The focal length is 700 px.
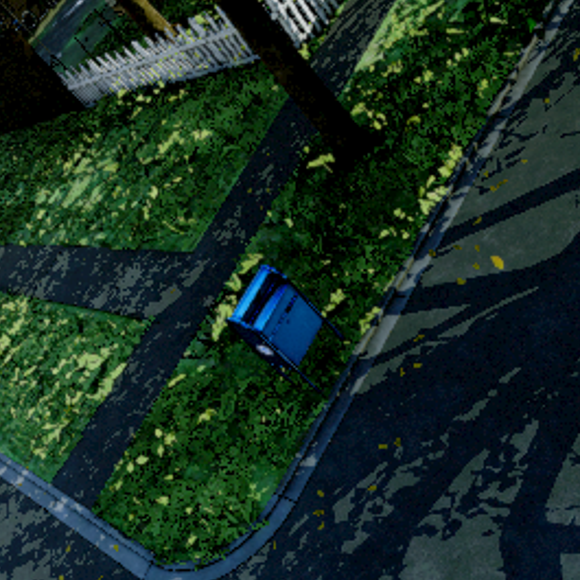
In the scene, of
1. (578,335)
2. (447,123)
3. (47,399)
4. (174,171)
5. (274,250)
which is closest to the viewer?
(578,335)

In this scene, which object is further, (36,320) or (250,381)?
(36,320)

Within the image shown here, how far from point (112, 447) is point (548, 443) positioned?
5.71 m

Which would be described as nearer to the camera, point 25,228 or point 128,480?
point 128,480

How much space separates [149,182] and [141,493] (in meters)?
6.87

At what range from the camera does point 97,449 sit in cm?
924

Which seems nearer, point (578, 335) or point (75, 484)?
point (578, 335)

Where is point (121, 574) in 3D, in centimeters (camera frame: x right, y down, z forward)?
(-192, 325, 746)

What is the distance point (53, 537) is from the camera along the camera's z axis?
864 centimetres

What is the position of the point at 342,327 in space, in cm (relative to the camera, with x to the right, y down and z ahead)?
(56, 46, 778)

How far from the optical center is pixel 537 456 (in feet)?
18.2

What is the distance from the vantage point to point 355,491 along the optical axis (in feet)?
20.8

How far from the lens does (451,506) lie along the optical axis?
5.69m

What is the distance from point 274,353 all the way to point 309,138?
4.64 metres

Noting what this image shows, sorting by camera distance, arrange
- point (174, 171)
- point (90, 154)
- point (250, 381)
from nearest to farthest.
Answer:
1. point (250, 381)
2. point (174, 171)
3. point (90, 154)

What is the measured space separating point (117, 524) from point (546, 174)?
6.14 m

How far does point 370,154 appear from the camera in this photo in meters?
9.37

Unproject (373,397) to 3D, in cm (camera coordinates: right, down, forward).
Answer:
(82, 111, 698)

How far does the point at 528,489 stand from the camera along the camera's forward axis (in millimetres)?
5415

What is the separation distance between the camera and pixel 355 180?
9.37 meters

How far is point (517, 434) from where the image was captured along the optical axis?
19.0 ft

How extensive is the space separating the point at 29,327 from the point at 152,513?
256 inches

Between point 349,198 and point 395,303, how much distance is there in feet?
6.58
